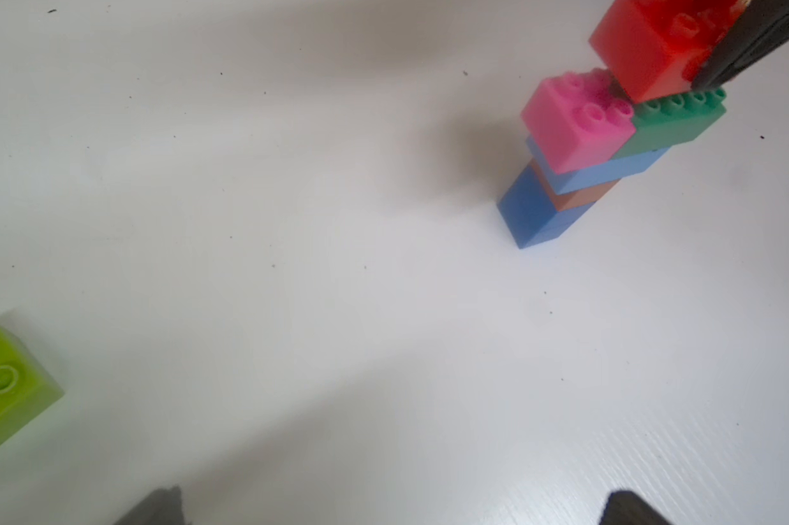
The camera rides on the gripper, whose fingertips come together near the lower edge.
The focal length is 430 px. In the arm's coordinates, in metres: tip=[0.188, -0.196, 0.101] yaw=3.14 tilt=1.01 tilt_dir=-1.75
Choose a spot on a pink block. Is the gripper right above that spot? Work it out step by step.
Pink block: at (576, 119)
Spot straight below the gripper: (335, 518)
Error right in the picture ~ 0.075 m
Error up in the picture ~ 0.130 m
Picture right, in the arm's axes = (cos(yaw), sin(yaw)) = (cos(3.14), sin(3.14)) = (-1.000, 0.002)
Picture up, in the arm's axes = (-sin(yaw), cos(yaw)) = (-0.002, -1.000)
Move = error right * picture right + error up * picture up = 0.075 * (-1.000, 0.002) + 0.130 * (-0.002, -1.000) = (-0.075, -0.130) m
New position = tip + move = (0.188, -0.196) + (-0.075, -0.130) = (0.113, -0.326) m
Distance to move = sqrt((-0.075)**2 + (-0.130)**2) = 0.150 m
Lined up (within 0.02 m)? 0.150 >= 0.02, so no
